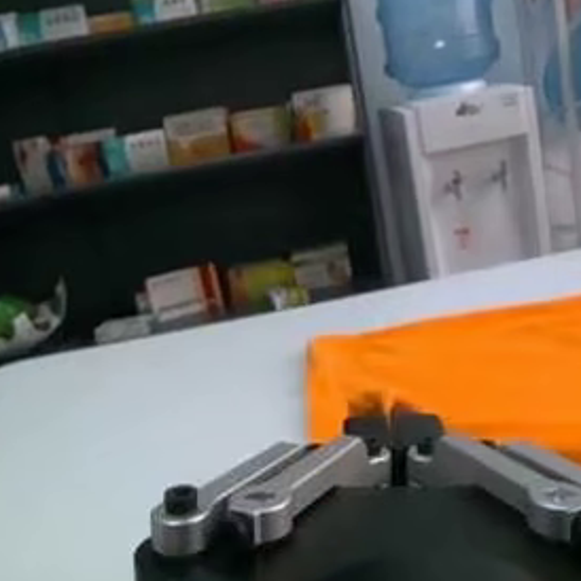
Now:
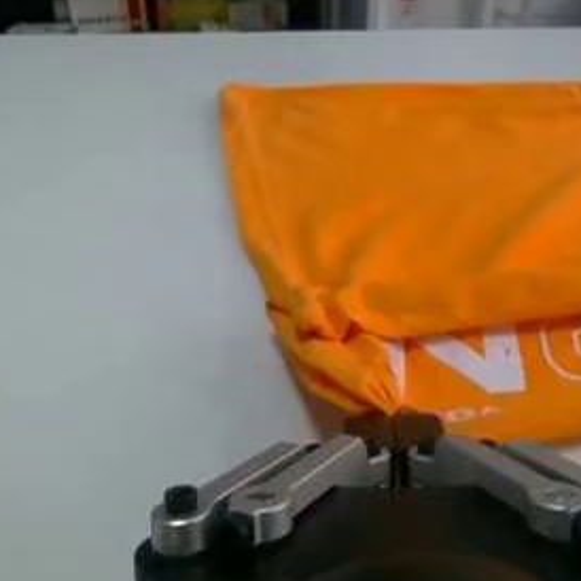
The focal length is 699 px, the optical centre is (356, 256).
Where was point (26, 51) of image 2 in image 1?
[72, 369]
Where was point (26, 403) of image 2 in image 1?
out of view
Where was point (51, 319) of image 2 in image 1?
out of view
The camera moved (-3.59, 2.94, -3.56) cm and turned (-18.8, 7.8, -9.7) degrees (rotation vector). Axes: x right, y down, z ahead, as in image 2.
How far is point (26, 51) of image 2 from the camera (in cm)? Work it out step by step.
Same point in image 1: (72, 369)
Lens distortion: small
With the camera's turn undone = (72, 369) rotated by (18.8, -7.8, 9.7) degrees = (-47, 75)
Shift in x = -47 − 26 = -73 px
Pixels from centre = -47 − 356 = -403 px
Depth = (focal length × move right − pixels from centre × move ahead) / shift = (699 × (-3.59) − (-403) × (-3.56)) / (-73) = (-2509.41 − 1434.68) / (-73) = -3944.09 / (-73) = 54.0 cm
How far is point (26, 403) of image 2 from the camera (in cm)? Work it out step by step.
Same point in image 1: out of view, so can't triangulate
Estimated depth ≈ 24.6 cm
